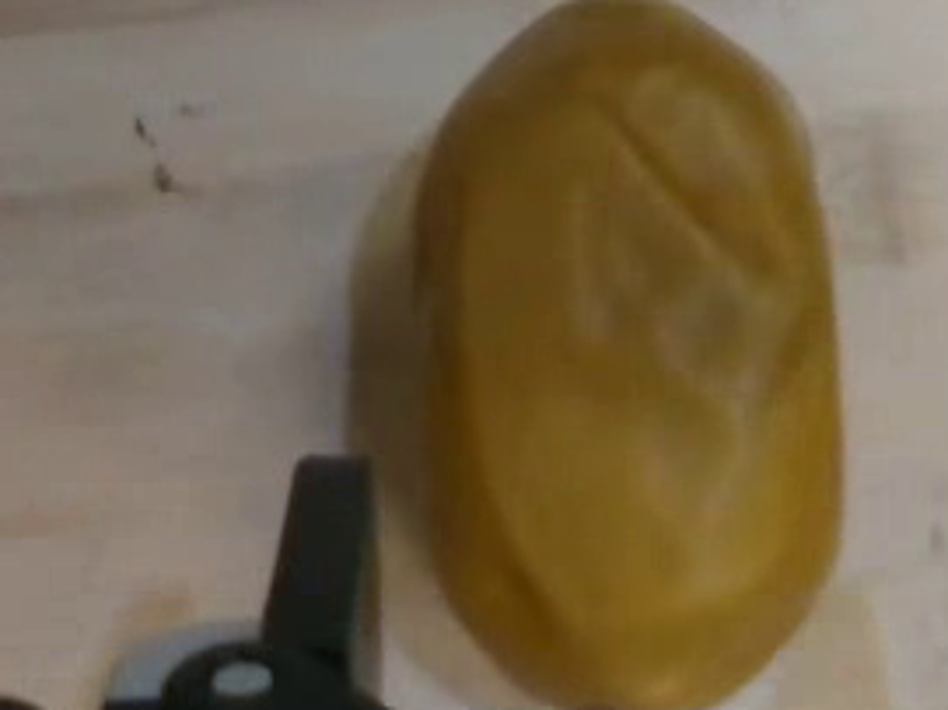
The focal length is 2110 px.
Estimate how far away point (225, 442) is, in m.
0.29
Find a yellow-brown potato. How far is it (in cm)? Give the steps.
Position in the image: (624, 253)
Endpoints: (423, 366), (832, 346)
Apparent size = sqrt((832 - 423)^2 + (366 - 346)^2) = 409 px
True size ≈ 4.9 cm
Distance from the camera = focal length * true size / apparent size = 2110 * 4.9 / 409 = 25.3 cm
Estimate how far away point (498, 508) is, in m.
0.24
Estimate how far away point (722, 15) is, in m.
0.32
